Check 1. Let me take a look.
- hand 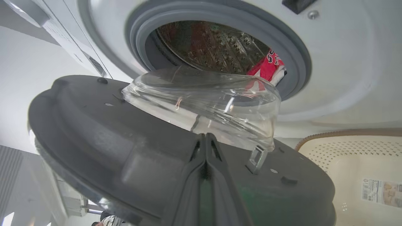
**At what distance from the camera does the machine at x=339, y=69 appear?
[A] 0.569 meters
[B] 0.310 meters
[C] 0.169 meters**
C

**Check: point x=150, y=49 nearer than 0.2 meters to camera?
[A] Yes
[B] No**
B

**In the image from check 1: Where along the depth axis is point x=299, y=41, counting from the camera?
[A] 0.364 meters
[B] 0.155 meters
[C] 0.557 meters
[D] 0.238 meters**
B

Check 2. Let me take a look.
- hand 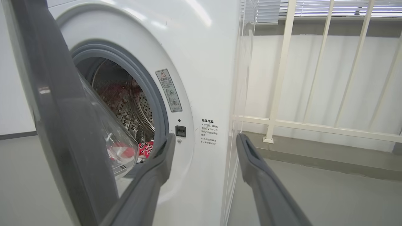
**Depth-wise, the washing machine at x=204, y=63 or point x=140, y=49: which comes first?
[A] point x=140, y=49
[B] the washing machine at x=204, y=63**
B

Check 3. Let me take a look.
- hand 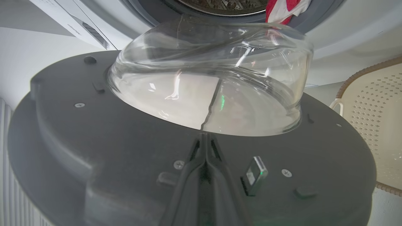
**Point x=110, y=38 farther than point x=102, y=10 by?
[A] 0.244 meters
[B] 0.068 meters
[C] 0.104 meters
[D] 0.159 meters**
C

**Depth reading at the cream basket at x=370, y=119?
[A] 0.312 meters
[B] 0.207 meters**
A

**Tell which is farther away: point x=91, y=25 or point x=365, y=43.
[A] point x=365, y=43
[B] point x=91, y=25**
B

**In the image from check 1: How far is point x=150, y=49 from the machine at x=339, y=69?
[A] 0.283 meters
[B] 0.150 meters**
A

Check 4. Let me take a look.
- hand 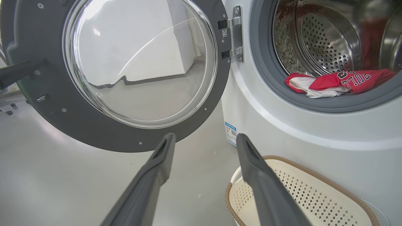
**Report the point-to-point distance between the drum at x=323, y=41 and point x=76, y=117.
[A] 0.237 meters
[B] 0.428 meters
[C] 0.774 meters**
C

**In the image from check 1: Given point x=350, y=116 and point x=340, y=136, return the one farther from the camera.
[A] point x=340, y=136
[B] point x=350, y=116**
A

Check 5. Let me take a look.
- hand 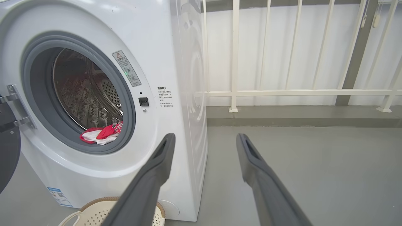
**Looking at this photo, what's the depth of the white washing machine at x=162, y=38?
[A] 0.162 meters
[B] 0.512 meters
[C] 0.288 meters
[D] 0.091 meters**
C

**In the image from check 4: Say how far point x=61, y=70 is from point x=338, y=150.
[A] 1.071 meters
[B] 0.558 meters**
B

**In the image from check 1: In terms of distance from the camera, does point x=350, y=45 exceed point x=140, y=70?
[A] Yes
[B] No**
B

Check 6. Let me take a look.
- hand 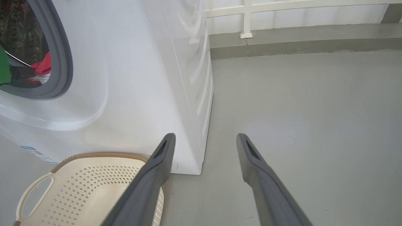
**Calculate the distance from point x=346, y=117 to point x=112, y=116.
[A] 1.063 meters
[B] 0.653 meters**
B

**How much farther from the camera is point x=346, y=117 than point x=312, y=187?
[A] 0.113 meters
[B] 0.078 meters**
A

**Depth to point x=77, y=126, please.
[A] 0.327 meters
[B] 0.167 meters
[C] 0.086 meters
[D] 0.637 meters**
A

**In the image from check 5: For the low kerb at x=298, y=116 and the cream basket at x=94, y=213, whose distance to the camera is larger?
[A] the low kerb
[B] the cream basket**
A

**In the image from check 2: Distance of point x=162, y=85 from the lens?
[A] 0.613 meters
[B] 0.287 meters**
B

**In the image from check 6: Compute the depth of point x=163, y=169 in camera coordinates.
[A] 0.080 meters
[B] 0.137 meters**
A

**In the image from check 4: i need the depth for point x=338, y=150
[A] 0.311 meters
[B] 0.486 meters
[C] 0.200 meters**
A

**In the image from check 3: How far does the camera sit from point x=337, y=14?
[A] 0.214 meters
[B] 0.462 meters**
A

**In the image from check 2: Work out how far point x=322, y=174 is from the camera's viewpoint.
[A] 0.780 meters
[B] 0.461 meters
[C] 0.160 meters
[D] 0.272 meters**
A

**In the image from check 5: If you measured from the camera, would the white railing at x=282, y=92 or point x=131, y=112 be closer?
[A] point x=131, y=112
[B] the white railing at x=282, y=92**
A

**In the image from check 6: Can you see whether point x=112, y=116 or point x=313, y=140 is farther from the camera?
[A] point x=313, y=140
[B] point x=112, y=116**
A

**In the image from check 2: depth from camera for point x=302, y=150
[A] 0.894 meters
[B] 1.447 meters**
A

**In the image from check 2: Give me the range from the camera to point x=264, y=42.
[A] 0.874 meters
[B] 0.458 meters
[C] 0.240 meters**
A

